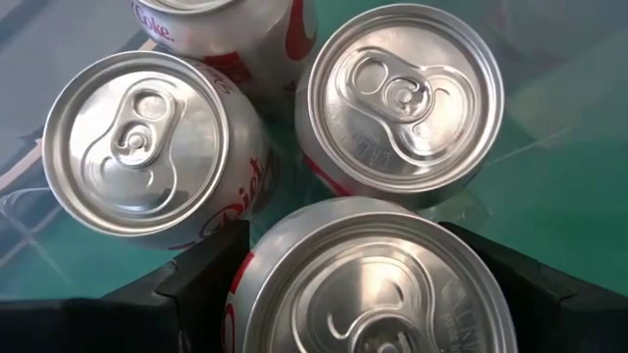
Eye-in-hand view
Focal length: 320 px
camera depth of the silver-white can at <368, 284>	68 millimeters
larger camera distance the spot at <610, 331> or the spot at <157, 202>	the spot at <157, 202>
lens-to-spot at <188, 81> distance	104 millimeters
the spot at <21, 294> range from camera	219 millimeters
